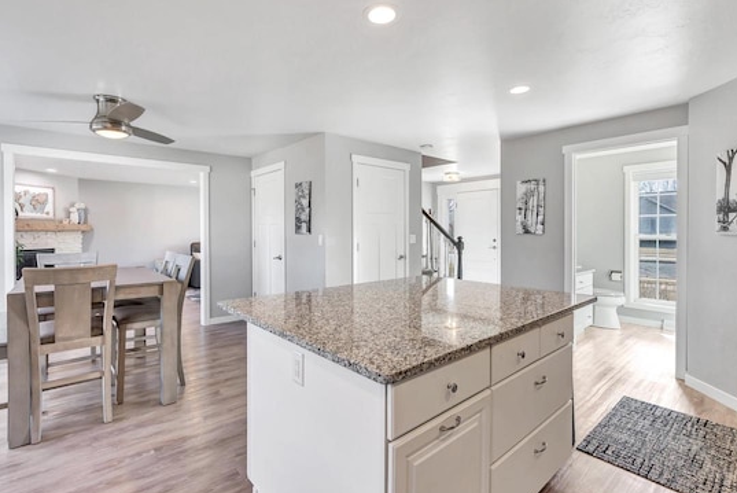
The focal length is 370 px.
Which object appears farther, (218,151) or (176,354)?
(218,151)

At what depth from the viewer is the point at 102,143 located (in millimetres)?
3995

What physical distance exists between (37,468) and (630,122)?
16.0ft

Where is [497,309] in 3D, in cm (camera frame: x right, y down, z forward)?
(58, 28, 171)

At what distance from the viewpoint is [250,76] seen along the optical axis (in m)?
2.45

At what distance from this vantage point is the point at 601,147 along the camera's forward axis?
11.6 feet

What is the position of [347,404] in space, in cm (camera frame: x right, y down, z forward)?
(-6, 47, 113)

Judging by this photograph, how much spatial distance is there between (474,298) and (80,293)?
2353mm

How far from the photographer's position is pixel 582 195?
533 centimetres

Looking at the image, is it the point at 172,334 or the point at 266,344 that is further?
the point at 172,334

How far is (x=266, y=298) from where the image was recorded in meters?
1.88

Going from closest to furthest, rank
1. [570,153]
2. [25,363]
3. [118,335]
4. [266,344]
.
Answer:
1. [266,344]
2. [25,363]
3. [118,335]
4. [570,153]

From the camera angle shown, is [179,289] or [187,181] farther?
[187,181]

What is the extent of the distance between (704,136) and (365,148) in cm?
299

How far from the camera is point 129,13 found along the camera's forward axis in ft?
5.59

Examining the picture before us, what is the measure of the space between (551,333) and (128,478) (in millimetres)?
2173

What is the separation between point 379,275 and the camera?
4563 mm

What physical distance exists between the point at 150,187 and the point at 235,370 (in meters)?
6.36

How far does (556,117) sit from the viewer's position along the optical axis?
3.41 m

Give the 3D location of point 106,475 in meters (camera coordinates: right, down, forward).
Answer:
(-1.33, 1.16, 1.91)

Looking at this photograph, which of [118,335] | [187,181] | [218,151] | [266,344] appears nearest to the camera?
[266,344]

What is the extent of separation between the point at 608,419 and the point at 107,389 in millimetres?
3265

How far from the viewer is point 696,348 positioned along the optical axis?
2.99m
